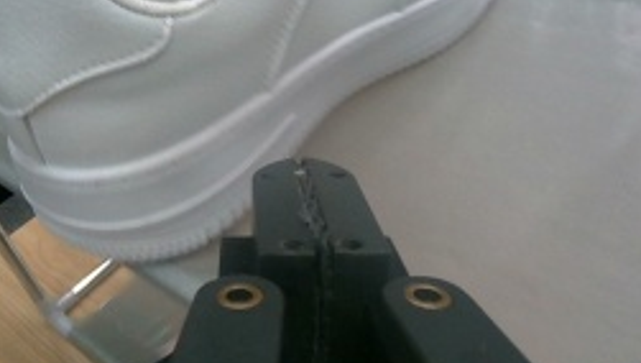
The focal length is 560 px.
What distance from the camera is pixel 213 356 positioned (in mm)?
60

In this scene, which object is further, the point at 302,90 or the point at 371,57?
the point at 371,57

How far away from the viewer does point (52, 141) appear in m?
0.15

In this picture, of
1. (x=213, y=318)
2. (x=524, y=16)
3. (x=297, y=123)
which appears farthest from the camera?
(x=524, y=16)

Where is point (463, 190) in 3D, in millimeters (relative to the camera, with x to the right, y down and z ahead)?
(47, 3, 195)

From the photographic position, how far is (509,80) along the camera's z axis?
239 millimetres

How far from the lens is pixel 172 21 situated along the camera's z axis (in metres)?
0.14

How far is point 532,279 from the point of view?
0.539 feet

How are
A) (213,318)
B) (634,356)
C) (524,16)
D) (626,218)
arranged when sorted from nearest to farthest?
(213,318)
(634,356)
(626,218)
(524,16)

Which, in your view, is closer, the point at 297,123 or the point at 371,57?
the point at 297,123

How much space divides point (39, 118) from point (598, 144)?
0.18 meters

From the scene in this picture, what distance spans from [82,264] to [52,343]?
2.85 inches

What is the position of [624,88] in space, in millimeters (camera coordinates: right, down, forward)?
(115, -36, 227)

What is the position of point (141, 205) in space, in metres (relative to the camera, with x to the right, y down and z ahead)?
(-0.052, 0.007, 0.157)

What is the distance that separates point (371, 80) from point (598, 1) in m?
0.12

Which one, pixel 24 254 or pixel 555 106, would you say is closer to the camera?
pixel 555 106

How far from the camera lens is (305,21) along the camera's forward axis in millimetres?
182

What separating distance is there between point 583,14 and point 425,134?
11.2 centimetres

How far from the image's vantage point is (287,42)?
178 mm

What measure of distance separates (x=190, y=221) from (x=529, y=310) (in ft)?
0.32

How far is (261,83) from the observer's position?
0.574 ft

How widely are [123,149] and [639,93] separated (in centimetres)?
19.1

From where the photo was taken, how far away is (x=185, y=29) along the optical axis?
143mm
